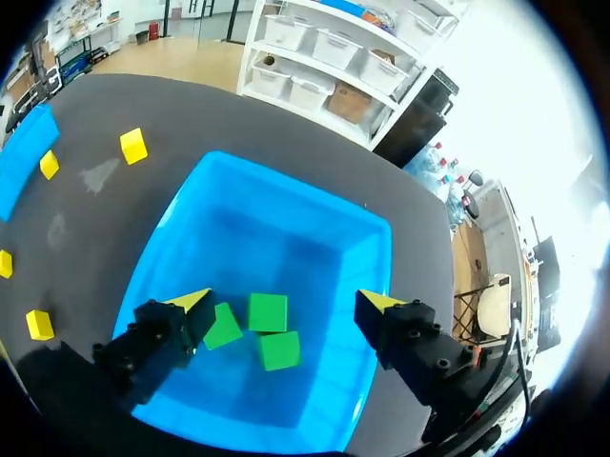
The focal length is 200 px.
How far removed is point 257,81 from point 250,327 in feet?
5.002

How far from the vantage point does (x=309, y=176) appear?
0.260 meters

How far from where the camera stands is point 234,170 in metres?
0.151

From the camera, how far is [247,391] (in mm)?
131

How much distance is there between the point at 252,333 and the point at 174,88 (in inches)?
16.73

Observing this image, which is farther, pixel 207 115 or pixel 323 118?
pixel 323 118

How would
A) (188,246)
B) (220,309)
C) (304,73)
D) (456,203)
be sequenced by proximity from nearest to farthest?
(220,309) → (188,246) → (456,203) → (304,73)

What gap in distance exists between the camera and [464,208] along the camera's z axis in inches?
40.62

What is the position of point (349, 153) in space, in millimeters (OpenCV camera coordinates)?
(92, -113, 309)

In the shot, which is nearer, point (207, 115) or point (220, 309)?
point (220, 309)

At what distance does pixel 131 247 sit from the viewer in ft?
0.510

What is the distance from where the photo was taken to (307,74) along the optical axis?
1128 millimetres

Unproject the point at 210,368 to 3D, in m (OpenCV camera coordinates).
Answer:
(-0.073, 0.129, 0.132)

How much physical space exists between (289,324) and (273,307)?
4.6 centimetres

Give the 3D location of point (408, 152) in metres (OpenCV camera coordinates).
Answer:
(0.891, -0.544, 1.313)

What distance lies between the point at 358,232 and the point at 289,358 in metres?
0.127

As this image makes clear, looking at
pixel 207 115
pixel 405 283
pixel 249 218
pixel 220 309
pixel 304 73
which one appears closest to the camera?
pixel 220 309

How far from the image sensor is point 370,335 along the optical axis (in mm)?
86

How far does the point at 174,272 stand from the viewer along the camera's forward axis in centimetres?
14.9

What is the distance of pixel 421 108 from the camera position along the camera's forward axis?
982 mm

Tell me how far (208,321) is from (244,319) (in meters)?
0.079

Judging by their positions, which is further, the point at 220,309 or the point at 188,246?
the point at 188,246

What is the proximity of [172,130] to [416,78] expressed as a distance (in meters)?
1.512
